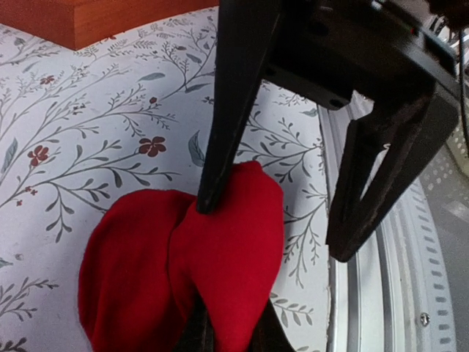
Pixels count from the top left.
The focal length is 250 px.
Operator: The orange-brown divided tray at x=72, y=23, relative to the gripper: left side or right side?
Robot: Left.
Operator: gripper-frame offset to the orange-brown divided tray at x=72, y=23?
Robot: Left 15.4 cm / up 13.9 cm / forward 15.7 cm.
